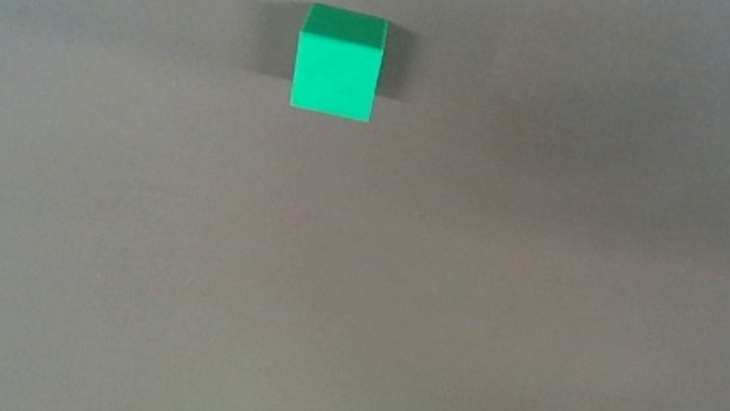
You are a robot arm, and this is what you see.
Operator: Would a 15 mm slot accommodate the small bright green cube widthwise? Reply YES or NO.
Robot: NO.
Operator: Tell me the distance from the viewpoint to the small bright green cube. Answer in mm.
Robot: 281 mm.
